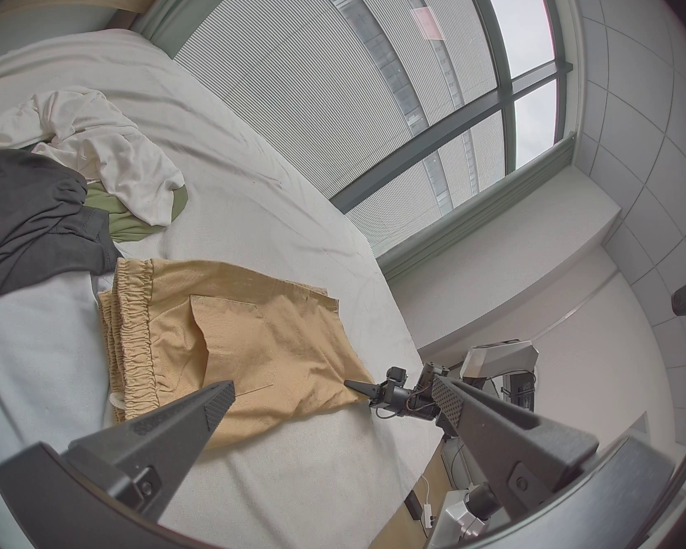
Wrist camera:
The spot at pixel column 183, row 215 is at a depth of 28.8 centimeters.
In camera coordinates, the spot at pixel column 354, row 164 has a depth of 136.6 centimeters.
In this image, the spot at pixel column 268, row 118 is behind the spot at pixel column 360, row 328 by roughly 27.5 centimeters.
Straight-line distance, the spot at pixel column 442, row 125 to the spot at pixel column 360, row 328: 148.4 centimeters.
